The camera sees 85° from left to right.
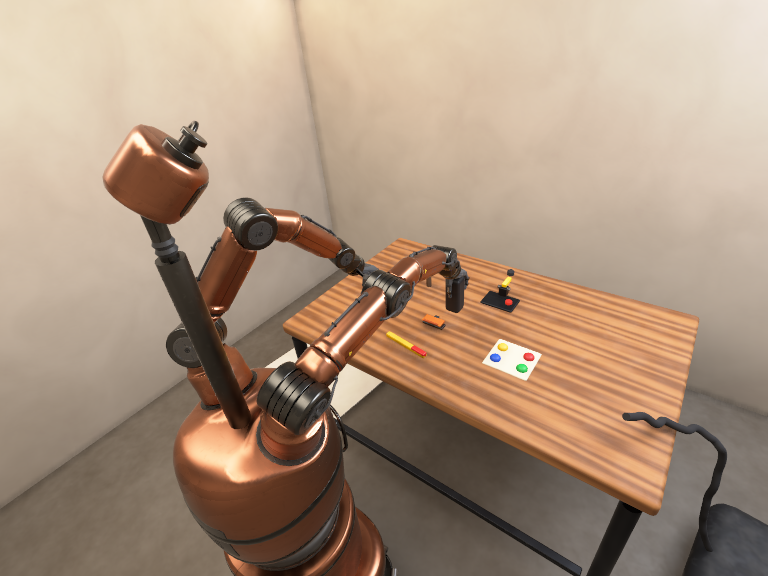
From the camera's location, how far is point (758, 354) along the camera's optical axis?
1.822m

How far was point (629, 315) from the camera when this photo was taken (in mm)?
1499

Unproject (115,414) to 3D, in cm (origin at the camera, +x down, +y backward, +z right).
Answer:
(66.6, -218.7, -141.4)

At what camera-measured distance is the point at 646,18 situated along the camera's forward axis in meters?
1.491

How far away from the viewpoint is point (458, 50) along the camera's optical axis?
1.938 metres

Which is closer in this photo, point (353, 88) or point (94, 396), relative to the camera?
point (94, 396)

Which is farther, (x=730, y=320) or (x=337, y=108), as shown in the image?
(x=337, y=108)

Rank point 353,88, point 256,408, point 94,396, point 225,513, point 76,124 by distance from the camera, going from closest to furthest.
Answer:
point 225,513 → point 256,408 → point 76,124 → point 94,396 → point 353,88

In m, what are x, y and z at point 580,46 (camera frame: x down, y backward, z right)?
(-0.959, -1.649, 0.780)

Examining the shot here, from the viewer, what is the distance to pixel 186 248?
224.5 centimetres

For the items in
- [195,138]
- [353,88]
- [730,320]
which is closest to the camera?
[195,138]

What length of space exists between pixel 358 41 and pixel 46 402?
2.347 metres

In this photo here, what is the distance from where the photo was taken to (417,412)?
212.0 centimetres

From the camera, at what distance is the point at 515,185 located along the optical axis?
2.102m

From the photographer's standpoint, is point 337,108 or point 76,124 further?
point 337,108

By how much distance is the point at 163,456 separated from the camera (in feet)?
6.669

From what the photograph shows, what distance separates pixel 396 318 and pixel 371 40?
1.532 m

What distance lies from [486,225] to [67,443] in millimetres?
2413

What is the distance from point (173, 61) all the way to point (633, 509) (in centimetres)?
243.2

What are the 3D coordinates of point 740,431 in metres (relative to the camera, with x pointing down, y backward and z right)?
(0.650, -1.881, 1.615)

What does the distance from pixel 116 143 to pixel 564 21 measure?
1.952 metres

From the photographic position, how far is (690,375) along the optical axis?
2053mm

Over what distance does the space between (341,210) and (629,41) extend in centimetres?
191.6
